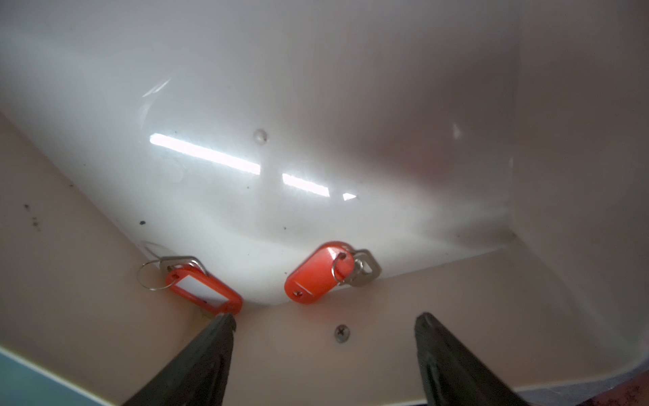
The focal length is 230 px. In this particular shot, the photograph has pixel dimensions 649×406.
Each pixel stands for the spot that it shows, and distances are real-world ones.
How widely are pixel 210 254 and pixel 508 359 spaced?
0.141m

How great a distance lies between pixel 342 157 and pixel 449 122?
43 mm

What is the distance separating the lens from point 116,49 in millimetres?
76

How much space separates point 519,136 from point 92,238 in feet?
0.621

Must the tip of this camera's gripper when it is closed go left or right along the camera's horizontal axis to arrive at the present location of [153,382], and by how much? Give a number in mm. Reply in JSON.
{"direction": "left", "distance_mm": 47}

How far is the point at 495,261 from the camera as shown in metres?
0.115

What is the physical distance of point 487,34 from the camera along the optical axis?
2.90 inches

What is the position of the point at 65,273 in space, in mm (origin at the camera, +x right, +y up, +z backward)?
(-107, -29, -95)

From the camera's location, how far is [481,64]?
3.07 inches

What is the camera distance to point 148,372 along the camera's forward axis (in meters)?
0.116

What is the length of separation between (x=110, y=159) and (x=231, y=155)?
0.052 metres

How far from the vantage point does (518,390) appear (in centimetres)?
8.2

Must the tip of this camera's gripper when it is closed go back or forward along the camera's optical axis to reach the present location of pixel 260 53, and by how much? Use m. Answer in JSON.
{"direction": "back", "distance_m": 0.019}

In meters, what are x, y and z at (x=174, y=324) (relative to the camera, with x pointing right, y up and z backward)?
(-0.086, -0.069, -0.133)

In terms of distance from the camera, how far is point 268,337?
13.2 cm

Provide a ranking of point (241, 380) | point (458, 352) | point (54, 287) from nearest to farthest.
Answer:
point (458, 352)
point (54, 287)
point (241, 380)

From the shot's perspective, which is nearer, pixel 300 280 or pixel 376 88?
pixel 376 88

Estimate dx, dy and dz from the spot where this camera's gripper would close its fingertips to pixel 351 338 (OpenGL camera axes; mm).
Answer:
(15, -16, -21)

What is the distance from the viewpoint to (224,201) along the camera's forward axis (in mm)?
107

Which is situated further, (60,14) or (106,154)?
(106,154)

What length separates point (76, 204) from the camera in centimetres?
10.3

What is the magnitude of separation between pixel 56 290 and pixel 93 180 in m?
0.043

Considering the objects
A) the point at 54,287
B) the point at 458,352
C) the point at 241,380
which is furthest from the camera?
the point at 241,380

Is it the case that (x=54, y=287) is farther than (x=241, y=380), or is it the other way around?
(x=241, y=380)

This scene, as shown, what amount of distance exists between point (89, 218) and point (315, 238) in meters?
0.107

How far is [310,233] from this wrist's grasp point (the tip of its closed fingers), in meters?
0.040

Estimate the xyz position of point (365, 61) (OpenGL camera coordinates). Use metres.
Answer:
(0.015, 0.043, -0.077)
